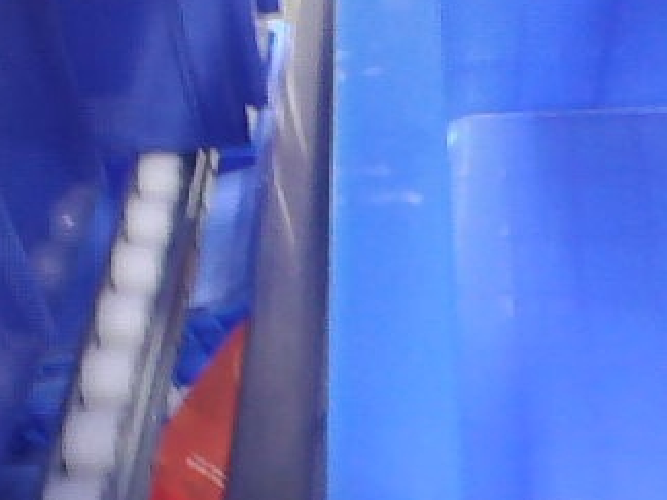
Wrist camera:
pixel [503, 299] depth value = 31.1 cm
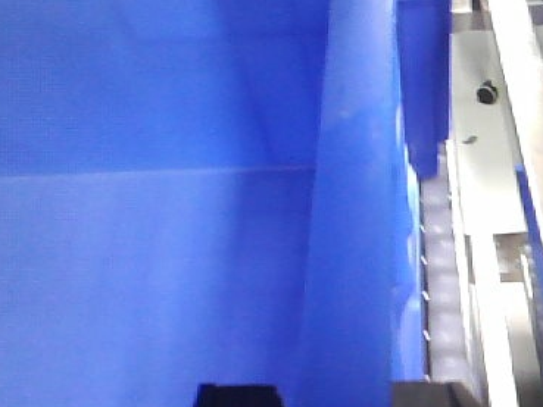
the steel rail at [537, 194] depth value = 50.3 cm
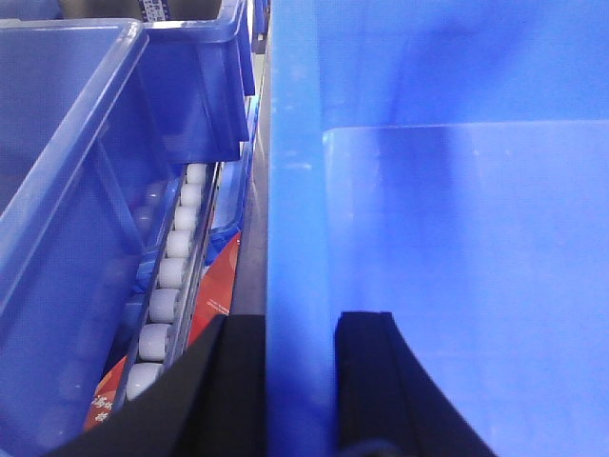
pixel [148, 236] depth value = 44.8 cm
